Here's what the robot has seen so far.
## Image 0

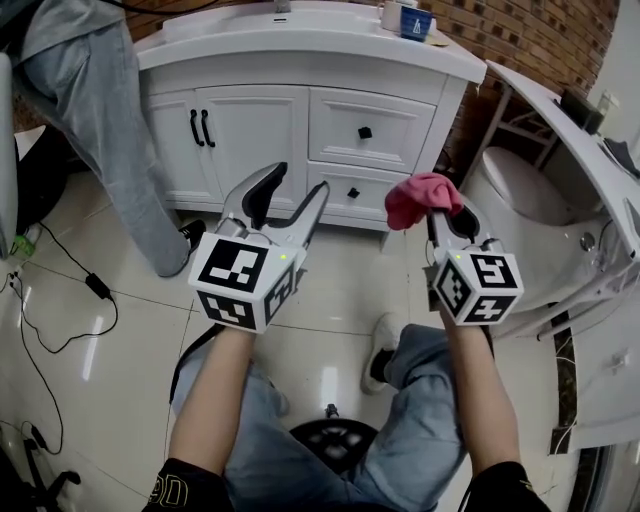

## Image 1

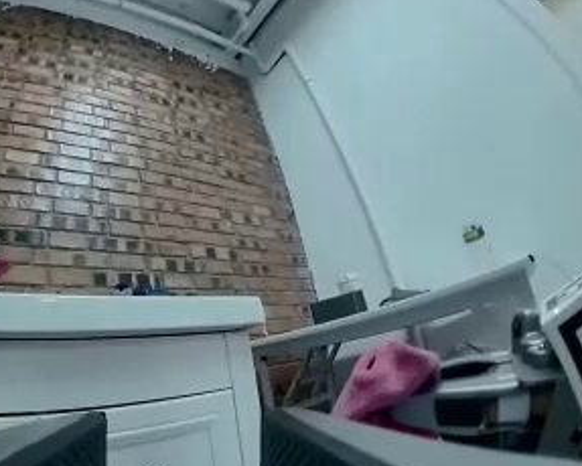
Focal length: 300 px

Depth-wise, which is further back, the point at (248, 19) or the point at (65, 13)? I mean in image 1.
From the camera's viewpoint, the farther of the point at (248, 19) and the point at (65, 13) is the point at (248, 19).
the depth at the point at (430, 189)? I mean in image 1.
The camera sees the point at (430, 189) at a depth of 1.36 metres.
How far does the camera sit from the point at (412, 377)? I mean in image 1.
The point at (412, 377) is at a depth of 0.22 metres.
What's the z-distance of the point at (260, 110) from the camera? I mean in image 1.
The camera is separated from the point at (260, 110) by 2.00 metres.
